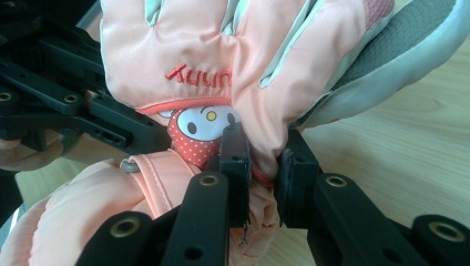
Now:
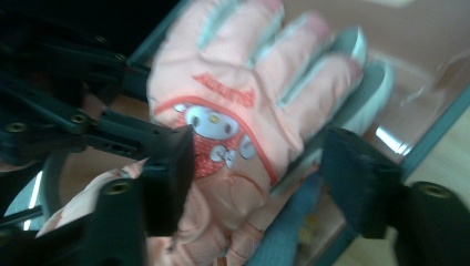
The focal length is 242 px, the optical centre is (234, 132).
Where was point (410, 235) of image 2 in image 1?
on the gripper
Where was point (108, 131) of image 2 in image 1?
moved
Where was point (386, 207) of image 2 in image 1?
on the gripper
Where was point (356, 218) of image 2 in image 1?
on the gripper
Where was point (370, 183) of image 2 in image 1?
on the gripper
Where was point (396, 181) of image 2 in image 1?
on the gripper
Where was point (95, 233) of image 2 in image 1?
on the gripper
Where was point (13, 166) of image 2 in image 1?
on the gripper
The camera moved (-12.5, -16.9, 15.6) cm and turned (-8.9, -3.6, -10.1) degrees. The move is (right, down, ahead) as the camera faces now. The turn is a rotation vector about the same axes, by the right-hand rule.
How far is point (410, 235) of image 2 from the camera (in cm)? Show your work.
In image 1: it moves with the camera, so can't triangulate
Depth ≈ 5.8 cm
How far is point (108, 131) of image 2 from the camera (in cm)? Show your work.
In image 1: it moved, so can't triangulate
Depth ≈ 10.1 cm
